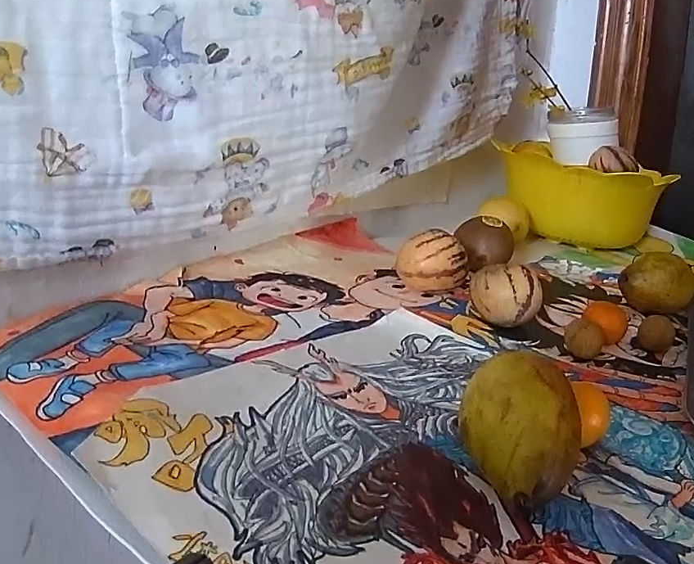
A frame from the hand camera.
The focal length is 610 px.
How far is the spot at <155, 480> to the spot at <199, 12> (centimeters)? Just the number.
29.1
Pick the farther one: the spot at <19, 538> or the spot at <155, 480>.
spot at <19, 538>
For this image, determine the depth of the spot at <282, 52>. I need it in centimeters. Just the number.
41.6
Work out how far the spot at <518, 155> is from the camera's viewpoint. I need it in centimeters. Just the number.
63.9
